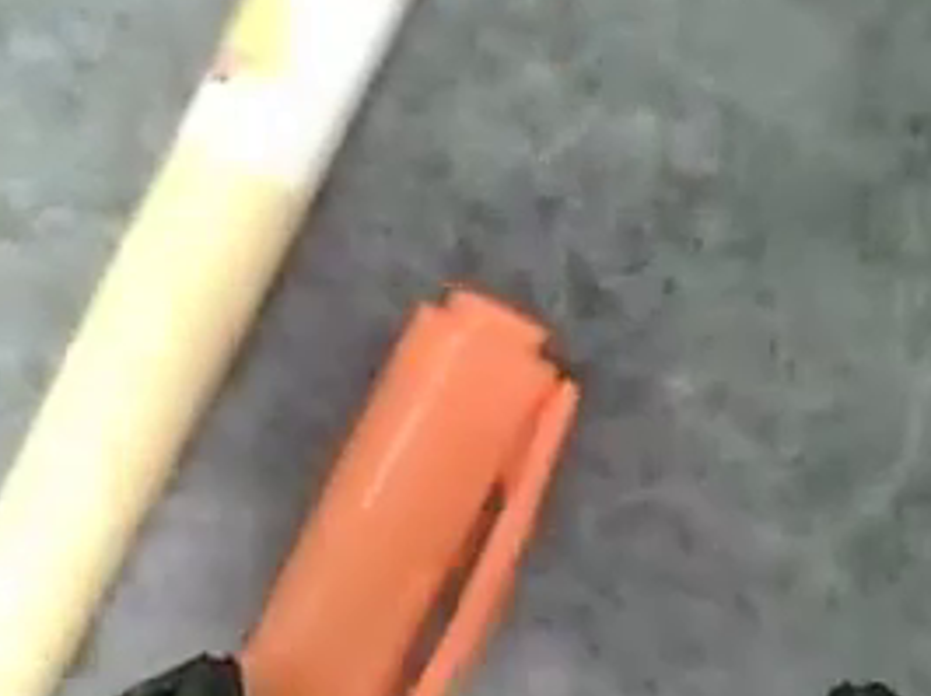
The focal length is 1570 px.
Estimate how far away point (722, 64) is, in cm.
12.7
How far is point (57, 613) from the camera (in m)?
0.131
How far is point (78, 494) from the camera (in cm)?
12.8
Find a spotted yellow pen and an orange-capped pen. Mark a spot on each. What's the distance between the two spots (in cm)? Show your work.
Spotted yellow pen: at (225, 176), depth: about 12.3 cm
Orange-capped pen: at (418, 533), depth: about 12.4 cm
Gap in the image plane: about 3.2 cm
Depth gap = 12.4 - 12.3 = 0.1 cm
Straight-line distance = sqrt(gap in the image plane^2 + depth gap^2) = sqrt(3.2^2 + 0.1^2) = 3.2 cm
